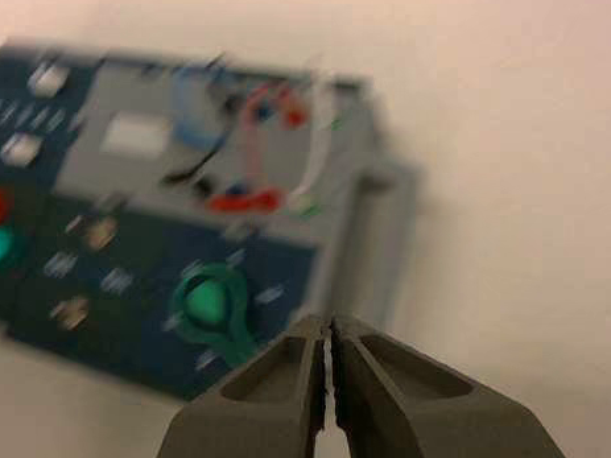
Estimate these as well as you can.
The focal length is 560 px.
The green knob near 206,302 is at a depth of 31.3 centimetres.
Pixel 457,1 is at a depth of 44.0 centimetres.
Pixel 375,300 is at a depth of 31.0 centimetres.
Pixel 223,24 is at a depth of 49.1 centimetres.
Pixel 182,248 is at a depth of 34.9 centimetres.
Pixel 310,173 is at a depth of 34.0 centimetres.
